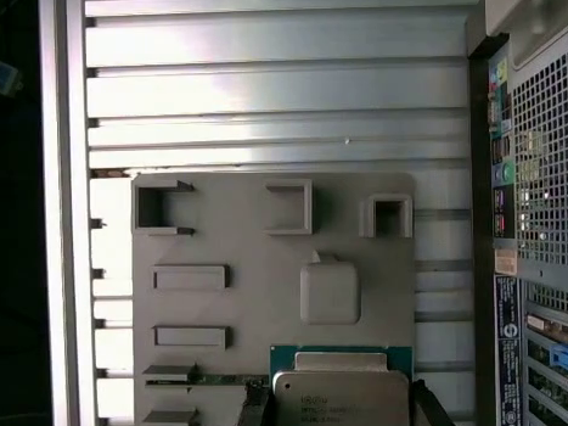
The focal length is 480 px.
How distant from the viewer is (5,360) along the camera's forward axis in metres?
1.241

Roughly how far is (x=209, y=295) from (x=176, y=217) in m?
0.065

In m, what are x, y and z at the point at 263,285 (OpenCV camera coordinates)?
(-0.016, 0.056, 0.370)

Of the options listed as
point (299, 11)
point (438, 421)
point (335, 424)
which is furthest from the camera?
point (299, 11)

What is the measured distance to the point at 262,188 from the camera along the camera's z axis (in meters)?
0.372

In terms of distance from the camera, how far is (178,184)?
1.122 feet

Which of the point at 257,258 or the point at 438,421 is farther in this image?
the point at 257,258

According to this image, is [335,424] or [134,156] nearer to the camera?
[335,424]

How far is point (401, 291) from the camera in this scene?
0.364 m

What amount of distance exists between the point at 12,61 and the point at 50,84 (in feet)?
3.366

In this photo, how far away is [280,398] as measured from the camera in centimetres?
14.6

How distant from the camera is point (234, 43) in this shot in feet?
1.264

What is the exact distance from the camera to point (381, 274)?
365 mm

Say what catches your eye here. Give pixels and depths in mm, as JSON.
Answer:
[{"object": "cpu", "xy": [341, 424], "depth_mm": 145}, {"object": "holder plate", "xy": [225, 338], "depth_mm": 360}]

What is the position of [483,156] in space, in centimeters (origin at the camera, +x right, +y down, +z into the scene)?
(14.7, -4.2, 35.1)

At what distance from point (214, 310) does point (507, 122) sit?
0.251m

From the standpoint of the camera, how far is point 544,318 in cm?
30.2

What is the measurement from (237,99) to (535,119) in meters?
0.214
